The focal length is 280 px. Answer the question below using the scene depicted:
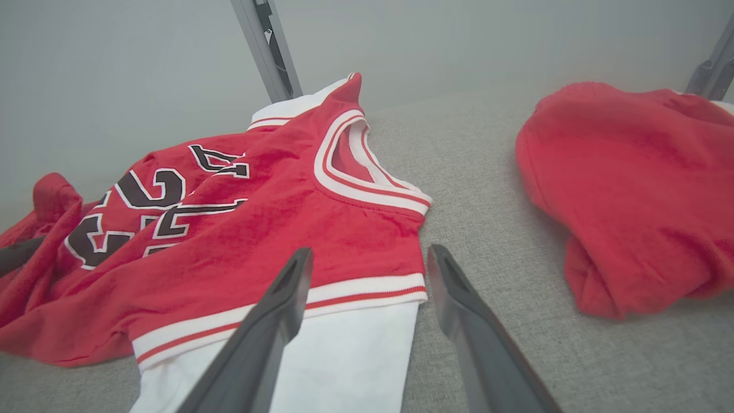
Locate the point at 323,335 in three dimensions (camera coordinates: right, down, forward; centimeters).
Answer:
(-2.3, 6.7, 14.2)

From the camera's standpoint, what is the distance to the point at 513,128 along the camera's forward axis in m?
0.261

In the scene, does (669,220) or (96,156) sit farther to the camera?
(96,156)

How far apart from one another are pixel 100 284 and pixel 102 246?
0.053 metres

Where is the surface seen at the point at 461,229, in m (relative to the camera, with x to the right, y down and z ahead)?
(0.061, 0.015, 0.182)

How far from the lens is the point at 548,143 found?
0.199 meters

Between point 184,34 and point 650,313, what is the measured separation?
71.5 centimetres

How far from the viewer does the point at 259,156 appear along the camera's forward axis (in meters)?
0.245

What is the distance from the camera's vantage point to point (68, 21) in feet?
1.600

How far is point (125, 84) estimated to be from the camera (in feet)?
1.834

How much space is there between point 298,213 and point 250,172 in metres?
0.063

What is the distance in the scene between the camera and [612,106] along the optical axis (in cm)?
17.6

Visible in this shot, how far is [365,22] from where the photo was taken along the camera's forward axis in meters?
0.552

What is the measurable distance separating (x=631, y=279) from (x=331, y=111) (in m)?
0.262

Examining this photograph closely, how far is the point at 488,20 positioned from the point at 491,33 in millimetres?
24

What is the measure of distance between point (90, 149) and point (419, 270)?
802 millimetres

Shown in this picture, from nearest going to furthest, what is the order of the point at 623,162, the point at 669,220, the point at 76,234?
the point at 669,220
the point at 623,162
the point at 76,234

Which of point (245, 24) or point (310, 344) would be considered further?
point (245, 24)

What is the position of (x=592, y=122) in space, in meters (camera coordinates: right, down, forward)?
(0.145, -0.054, 0.184)

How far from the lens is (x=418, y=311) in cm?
14.5

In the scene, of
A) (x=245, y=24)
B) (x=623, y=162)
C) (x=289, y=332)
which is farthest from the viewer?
(x=245, y=24)

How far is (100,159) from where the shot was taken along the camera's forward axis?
0.629 metres
